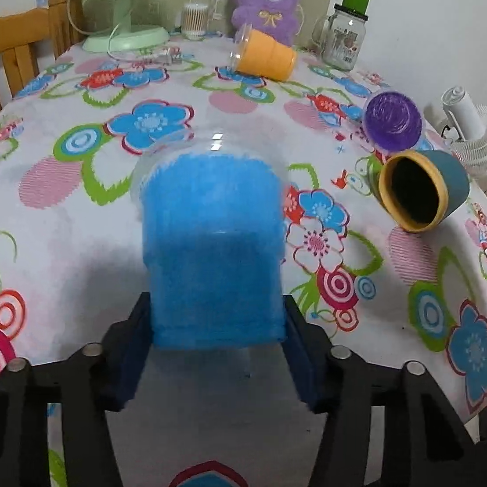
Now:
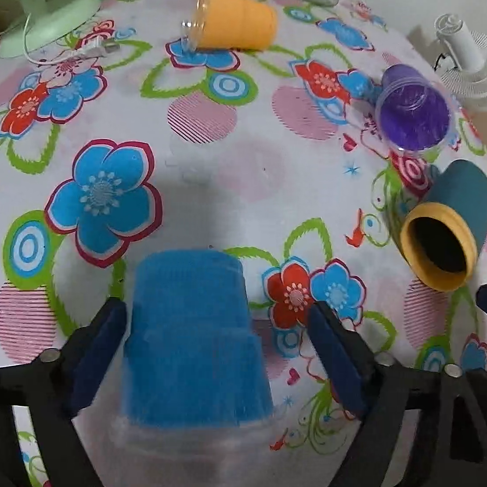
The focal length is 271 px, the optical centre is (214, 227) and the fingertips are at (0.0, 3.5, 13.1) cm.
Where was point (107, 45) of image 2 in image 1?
[173, 58]
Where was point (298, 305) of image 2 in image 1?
[287, 206]
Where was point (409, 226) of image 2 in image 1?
[386, 171]
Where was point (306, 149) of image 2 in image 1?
[305, 131]
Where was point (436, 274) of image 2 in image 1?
[416, 224]
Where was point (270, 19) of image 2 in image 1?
[291, 57]
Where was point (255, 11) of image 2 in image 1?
[281, 49]
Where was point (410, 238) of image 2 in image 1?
[388, 183]
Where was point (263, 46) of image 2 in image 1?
[285, 78]
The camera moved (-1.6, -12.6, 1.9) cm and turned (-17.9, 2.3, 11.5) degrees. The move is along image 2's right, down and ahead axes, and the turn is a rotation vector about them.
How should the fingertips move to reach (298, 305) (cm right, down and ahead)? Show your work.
Same point in image 1: (287, 206)
Lens distortion: small
Without the rotation = (287, 206) rotated by (17.9, -2.3, -11.5) degrees = (266, 102)
Disparity in y = 102 − 305 = -203 px
Pixels from centre = 102 − 227 = -125 px
Depth = (focal length × move down − pixels from centre × move ahead) / disparity = (271 × (-12.6) − (-125) × 1.9) / (-203) = (-3414.6 − (-237.5)) / (-203) = -3177.1 / (-203) = 15.7 cm
Right of the camera ≈ 5.1 cm
Down from the camera ≈ 4.8 cm
From the fingertips = (right, down, depth) − fingertips = (5.1, 4.8, 15.7) − (0.0, 3.5, 13.1) = (5.1, 1.3, 2.6) cm
If I closed now, would that point be between the fingertips? no
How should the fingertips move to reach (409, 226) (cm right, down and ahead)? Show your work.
Same point in image 1: (386, 171)
Lens distortion: too large to triangulate
Depth ≈ 15.7 cm
Right of the camera ≈ 13.9 cm
Down from the camera ≈ -0.1 cm
From the fingertips = (right, down, depth) − fingertips = (13.9, -0.1, 15.7) − (0.0, 3.5, 13.1) = (13.9, -3.6, 2.6) cm
If I closed now, would that point be between the fingertips? no
